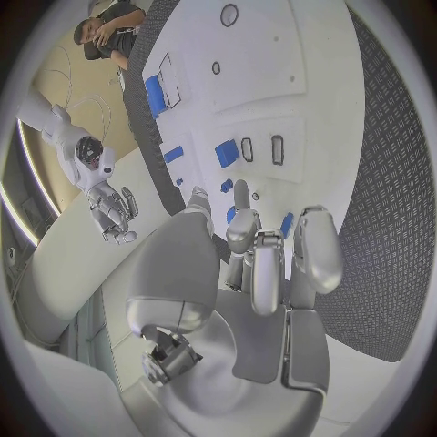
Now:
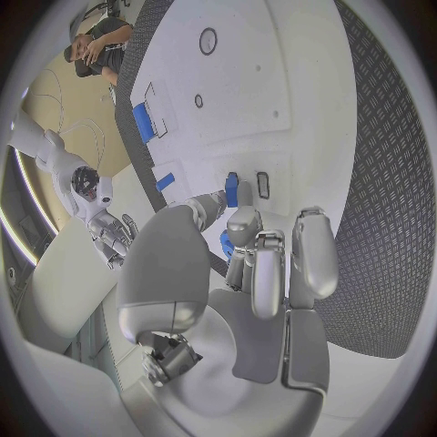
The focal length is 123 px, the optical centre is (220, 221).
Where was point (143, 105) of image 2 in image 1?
[156, 77]
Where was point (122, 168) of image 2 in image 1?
[127, 153]
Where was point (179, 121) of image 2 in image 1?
[193, 91]
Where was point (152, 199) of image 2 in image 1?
[157, 180]
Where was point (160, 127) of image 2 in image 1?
[173, 96]
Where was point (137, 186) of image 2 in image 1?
[141, 171]
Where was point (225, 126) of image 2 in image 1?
[241, 91]
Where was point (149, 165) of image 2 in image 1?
[157, 142]
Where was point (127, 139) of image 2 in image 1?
[135, 118]
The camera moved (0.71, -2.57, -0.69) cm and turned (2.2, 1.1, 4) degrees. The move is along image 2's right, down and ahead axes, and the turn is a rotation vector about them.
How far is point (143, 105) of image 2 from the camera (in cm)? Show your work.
Match in image 1: (156, 77)
Lens distortion: too large to triangulate
Estimated depth ≈ 15.9 cm
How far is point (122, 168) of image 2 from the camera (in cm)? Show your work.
Match in image 1: (127, 153)
Lens distortion: too large to triangulate
Estimated depth ≈ 112.9 cm
